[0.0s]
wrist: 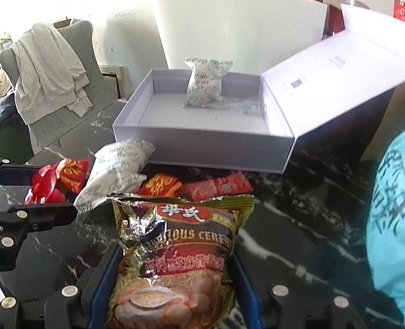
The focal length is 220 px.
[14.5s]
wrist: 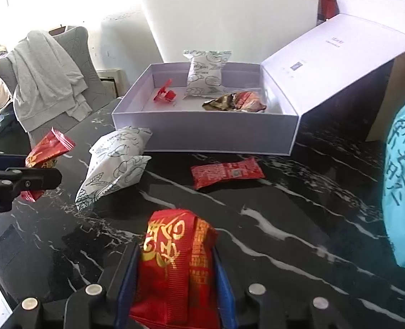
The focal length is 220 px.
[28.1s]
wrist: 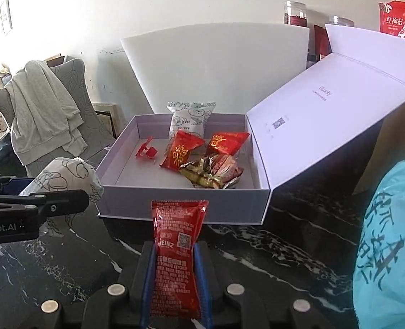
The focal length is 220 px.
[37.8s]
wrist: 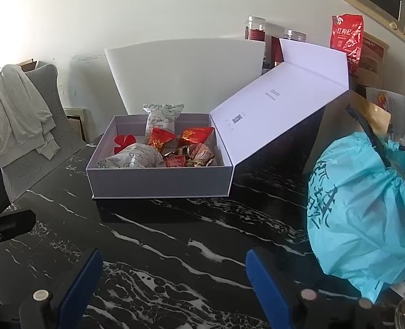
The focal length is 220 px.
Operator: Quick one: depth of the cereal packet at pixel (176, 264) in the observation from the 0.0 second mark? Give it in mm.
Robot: The cereal packet at pixel (176, 264) in the observation from the 0.0 second mark sits about 87 mm away.
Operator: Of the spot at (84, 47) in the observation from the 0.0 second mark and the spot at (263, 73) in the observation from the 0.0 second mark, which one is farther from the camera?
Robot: The spot at (84, 47) in the observation from the 0.0 second mark is the farther one.
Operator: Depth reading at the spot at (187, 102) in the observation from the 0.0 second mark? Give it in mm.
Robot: The spot at (187, 102) in the observation from the 0.0 second mark sits about 394 mm away.
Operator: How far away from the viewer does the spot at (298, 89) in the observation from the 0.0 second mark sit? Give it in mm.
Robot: It's about 298 mm away.
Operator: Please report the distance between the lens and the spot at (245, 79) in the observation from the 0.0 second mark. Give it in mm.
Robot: The depth is 417 mm.
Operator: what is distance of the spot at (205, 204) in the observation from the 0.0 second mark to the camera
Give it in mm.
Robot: Its depth is about 119 mm.
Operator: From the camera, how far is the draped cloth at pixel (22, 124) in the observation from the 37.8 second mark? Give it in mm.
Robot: I'd say 686 mm.
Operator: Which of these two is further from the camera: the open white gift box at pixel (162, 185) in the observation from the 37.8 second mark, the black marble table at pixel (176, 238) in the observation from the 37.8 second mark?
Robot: The open white gift box is further away.
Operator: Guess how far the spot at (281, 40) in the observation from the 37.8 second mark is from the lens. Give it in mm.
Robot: 421 mm, roughly.
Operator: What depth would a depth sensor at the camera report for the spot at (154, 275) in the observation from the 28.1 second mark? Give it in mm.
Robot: Its depth is about 89 mm.
